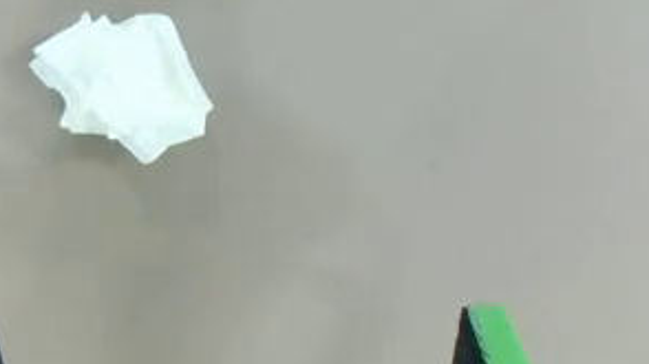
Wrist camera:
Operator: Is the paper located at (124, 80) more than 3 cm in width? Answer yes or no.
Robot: Yes
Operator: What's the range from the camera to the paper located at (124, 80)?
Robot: I'd estimate 316 mm.
